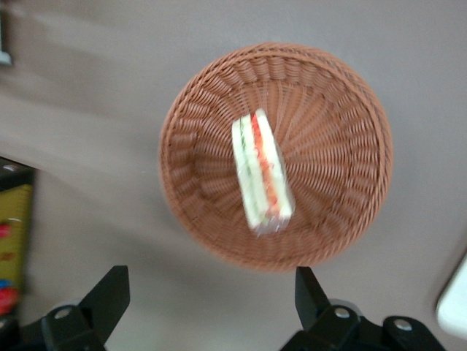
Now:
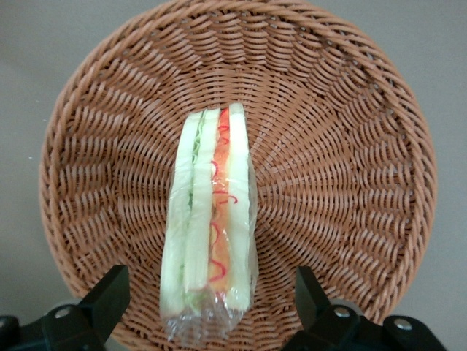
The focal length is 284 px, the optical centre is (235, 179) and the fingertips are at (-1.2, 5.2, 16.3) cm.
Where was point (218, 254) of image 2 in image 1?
[271, 194]
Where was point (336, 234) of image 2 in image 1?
[340, 171]
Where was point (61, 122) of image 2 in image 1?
[166, 147]
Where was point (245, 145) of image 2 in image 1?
[270, 134]
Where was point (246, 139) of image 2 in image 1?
[270, 130]
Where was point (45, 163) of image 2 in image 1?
[162, 171]
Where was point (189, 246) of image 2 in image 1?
[256, 193]
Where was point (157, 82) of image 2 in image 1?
[208, 108]
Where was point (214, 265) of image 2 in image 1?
[270, 199]
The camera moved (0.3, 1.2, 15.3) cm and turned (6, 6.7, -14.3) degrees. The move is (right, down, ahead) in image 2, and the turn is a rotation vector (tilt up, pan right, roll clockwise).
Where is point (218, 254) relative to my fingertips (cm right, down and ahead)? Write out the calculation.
Match in image 1: (271, 194)
Lens distortion: small
Corrected for the turn = (271, 194) rotated by (-6, -6.7, 14.3) degrees = (230, 228)
Parallax in y = 228 - 254 = -26 px
Pixels from centre = 228 - 179 = 49 px
Depth = (focal length × move down - pixels from centre × move ahead) / parallax = (284 × 1.2 - 49 × 15.3) / (-26) = (340.8 - 749.7) / (-26) = -408.9 / (-26) = 15.7 cm
Right of the camera = (x - centre x) × depth / focal length = (218 - 235) × 15.7 / 284 = -0.9 cm
Down from the camera = (y - centre y) × depth / focal length = (254 - 179) × 15.7 / 284 = 4.1 cm
Offset = (right, down, depth) - fingertips = (-0.9, 4.1, 15.7) - (-1.2, 5.2, 16.3) = (0.3, -1.1, -0.6) cm
Between the fingers? maybe
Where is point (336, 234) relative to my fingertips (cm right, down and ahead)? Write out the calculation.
Match in image 1: (340, 171)
Lens distortion: small
Corrected for the turn = (340, 171) rotated by (-6, -6.7, 14.3) degrees = (300, 222)
Parallax in x = 300 - 336 = -36 px
Pixels from centre = 300 - 235 = 65 px
Depth = (focal length × move right - pixels from centre × move ahead) / parallax = (284 × 0.3 - 65 × 15.3) / (-36) = (85.2 - 994.5) / (-36) = -909.3 / (-36) = 25.3 cm
Right of the camera = (x - centre x) × depth / focal length = (336 - 235) × 25.3 / 284 = 9.0 cm
Down from the camera = (y - centre y) × depth / focal length = (234 - 179) × 25.3 / 284 = 4.9 cm
Offset = (right, down, depth) - fingertips = (9.0, 4.9, 25.3) - (-1.2, 5.2, 16.3) = (10.2, -0.3, 9.0) cm
Between the fingers? no
